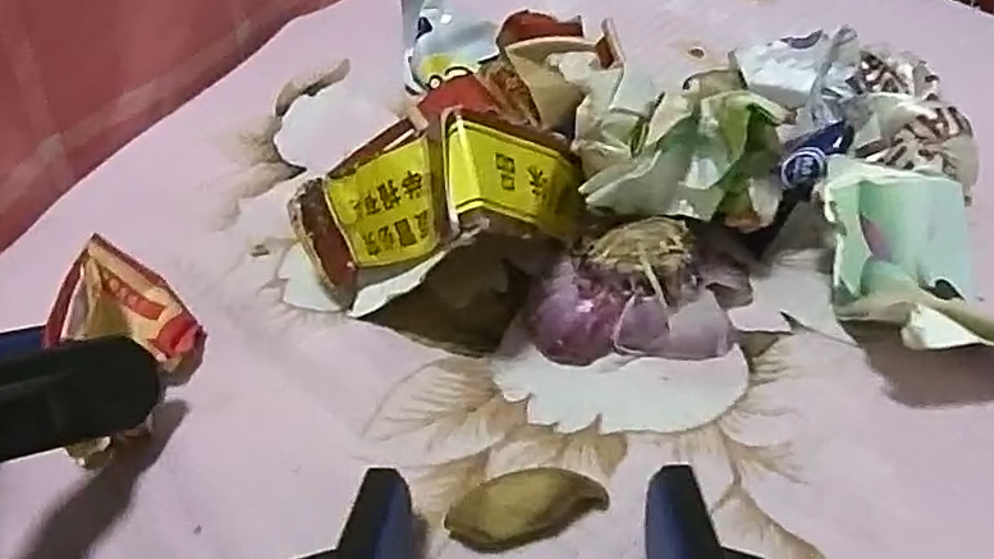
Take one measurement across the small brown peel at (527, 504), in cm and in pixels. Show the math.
True span ≈ 2.6 cm
Edge pixels: (447, 531), (599, 482)
Span in the image = sqrt((599 - 447)^2 + (531 - 482)^2) = 160 px
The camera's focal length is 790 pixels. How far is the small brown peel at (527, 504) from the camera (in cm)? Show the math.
Depth = focal length * true span / span in the image = 790 * 2.6 / 160 = 12.8 cm
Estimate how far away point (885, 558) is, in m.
0.11
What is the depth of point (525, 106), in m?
0.17
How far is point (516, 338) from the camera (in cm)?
15.8
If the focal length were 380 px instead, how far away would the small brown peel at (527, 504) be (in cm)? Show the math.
Depth = focal length * true span / span in the image = 380 * 2.6 / 160 = 6.2 cm
